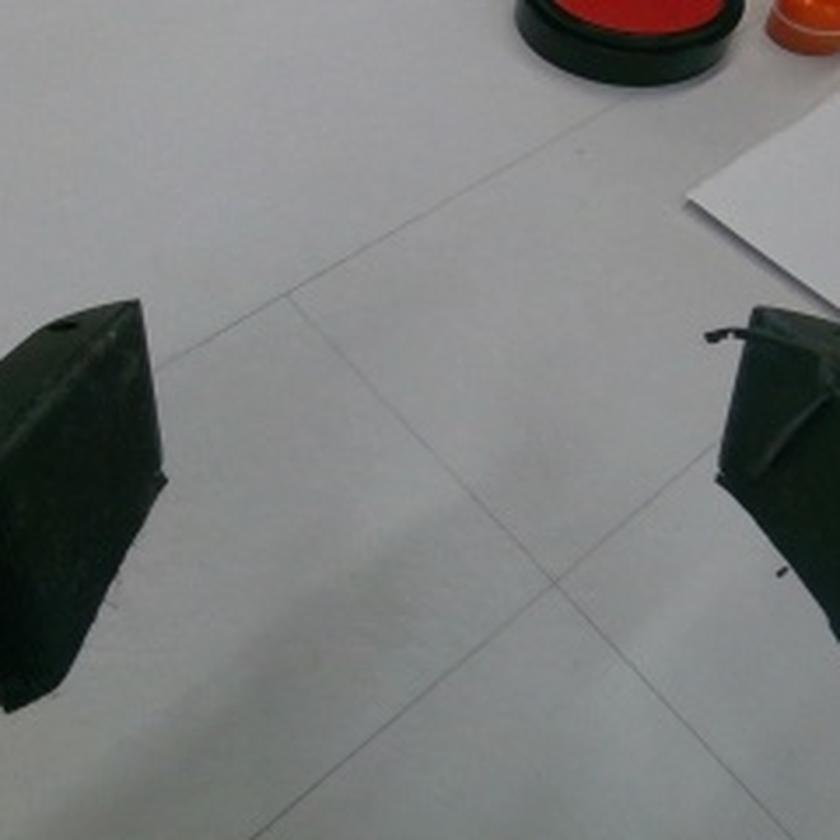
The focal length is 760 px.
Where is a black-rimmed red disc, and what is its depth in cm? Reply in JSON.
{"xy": [624, 43], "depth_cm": 21.8}
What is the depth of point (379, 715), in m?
0.134
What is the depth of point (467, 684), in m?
0.137
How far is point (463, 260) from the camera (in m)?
0.191
